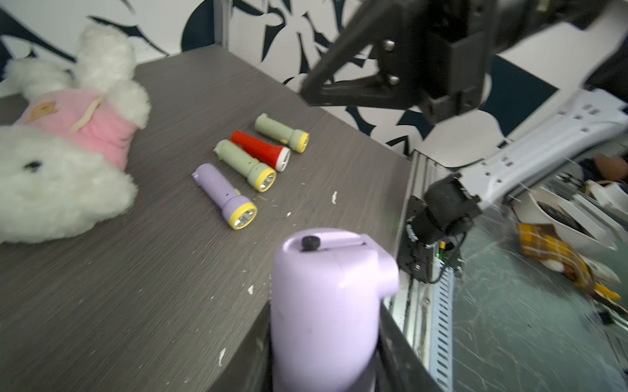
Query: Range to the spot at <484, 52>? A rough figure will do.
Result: 5 in
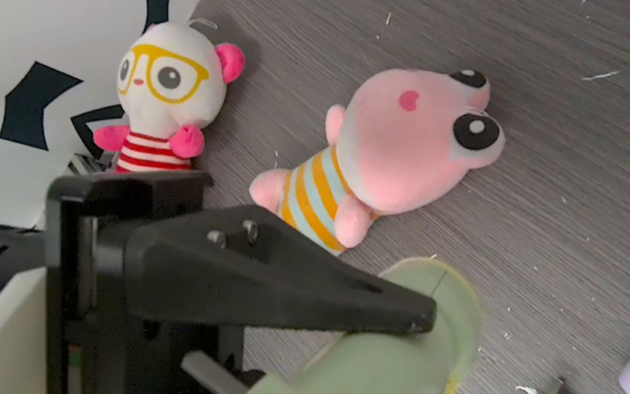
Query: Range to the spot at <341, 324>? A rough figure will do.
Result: 5 in
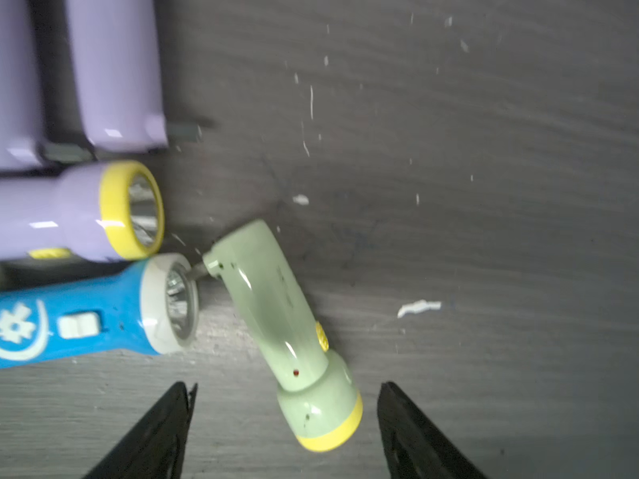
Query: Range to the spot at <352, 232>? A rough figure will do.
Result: 7 in
